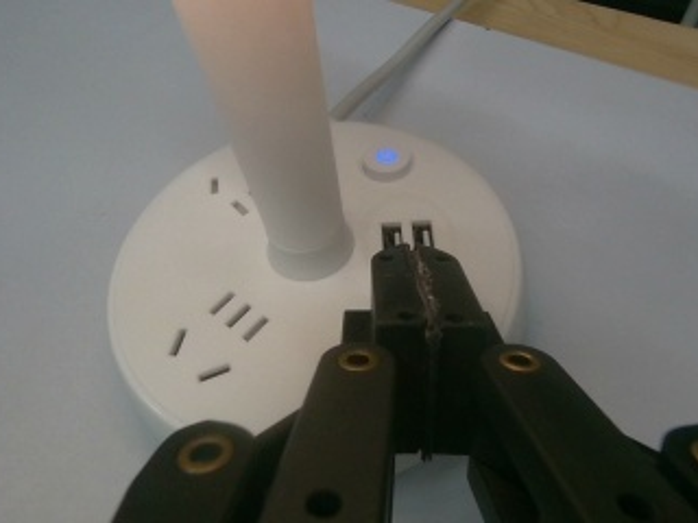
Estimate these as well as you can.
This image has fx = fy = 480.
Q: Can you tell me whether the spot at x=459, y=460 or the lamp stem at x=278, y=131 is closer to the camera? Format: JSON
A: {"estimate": "lamp stem at x=278, y=131"}
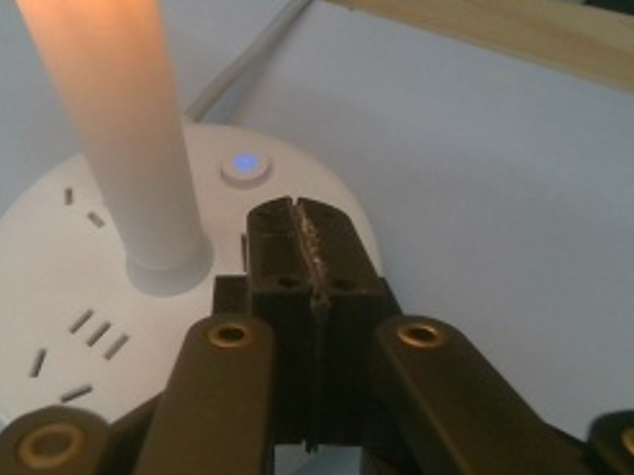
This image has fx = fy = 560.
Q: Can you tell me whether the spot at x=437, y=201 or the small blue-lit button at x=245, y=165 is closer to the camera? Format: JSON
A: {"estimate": "small blue-lit button at x=245, y=165"}
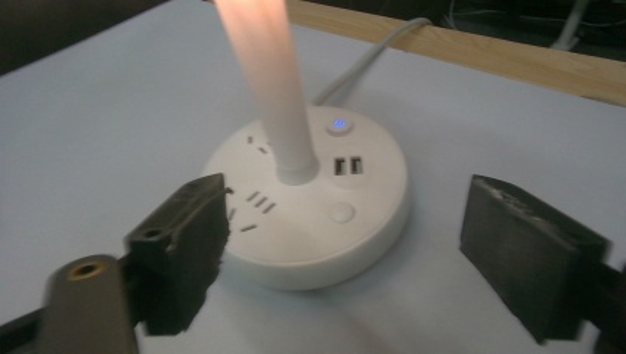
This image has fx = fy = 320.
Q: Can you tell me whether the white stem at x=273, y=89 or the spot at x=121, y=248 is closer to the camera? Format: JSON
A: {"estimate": "white stem at x=273, y=89"}
